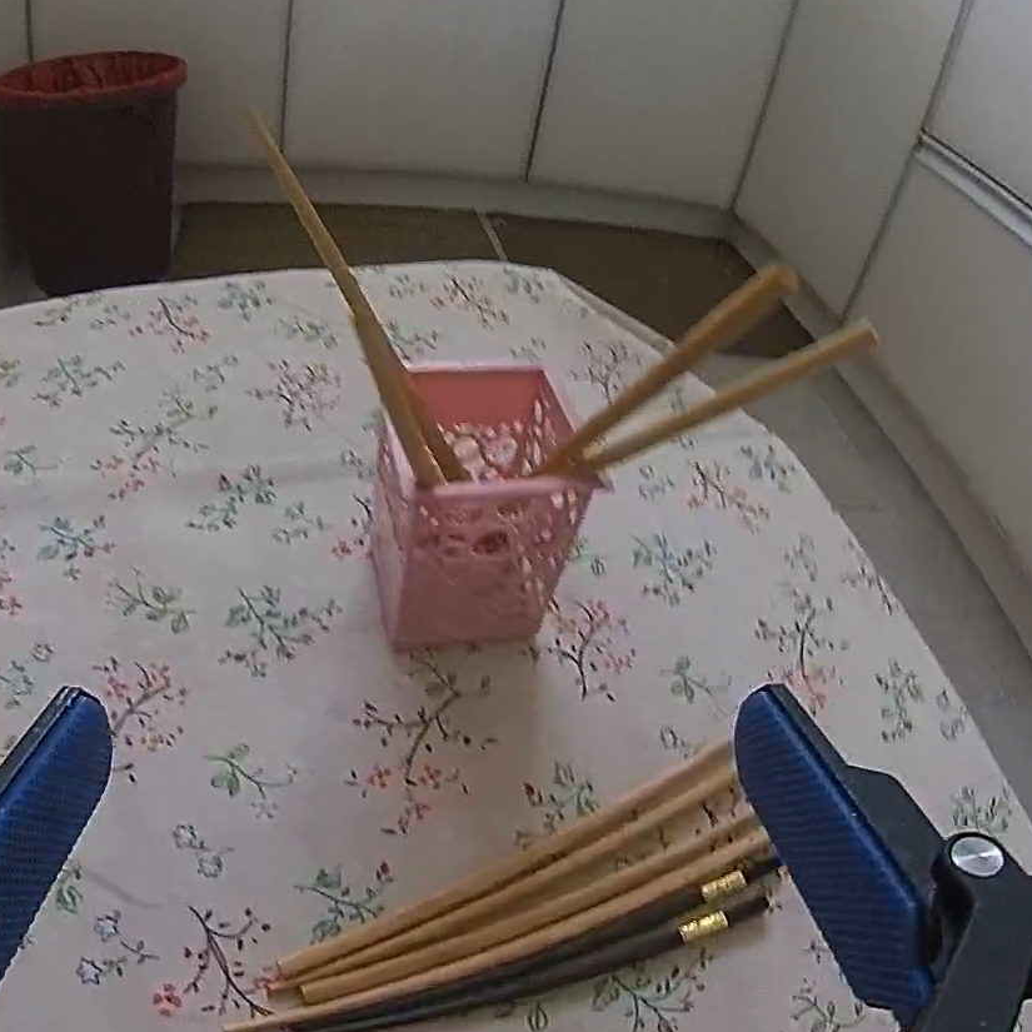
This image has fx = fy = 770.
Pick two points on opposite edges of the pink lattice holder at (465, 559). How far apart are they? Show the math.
Actual span ≈ 11.8 cm
Edges: (487, 365), (487, 641)
Span in pixels = 641 - 365 = 276 px
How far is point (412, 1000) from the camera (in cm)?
22.0
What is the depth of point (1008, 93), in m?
0.63
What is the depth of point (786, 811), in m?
0.09
